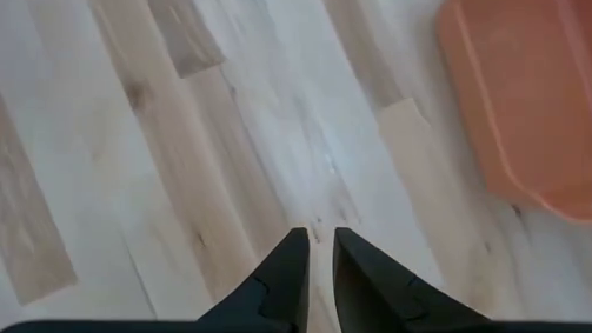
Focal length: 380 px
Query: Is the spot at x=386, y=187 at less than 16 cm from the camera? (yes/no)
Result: No.
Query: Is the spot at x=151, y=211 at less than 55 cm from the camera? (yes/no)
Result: Yes.
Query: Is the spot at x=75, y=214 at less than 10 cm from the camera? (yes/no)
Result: No.
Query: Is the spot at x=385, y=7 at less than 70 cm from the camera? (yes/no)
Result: Yes.
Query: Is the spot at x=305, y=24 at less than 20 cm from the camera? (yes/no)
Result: No.
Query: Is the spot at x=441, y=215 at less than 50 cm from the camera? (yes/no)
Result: Yes.
